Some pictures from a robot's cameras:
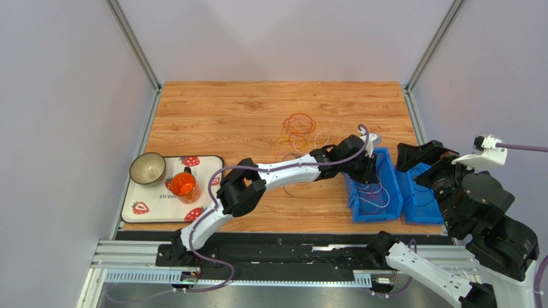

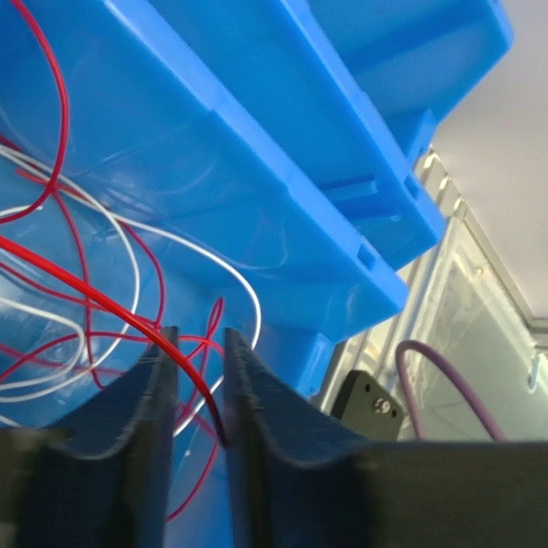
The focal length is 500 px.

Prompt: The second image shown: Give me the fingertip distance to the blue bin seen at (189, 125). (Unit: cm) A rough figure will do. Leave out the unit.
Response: 7

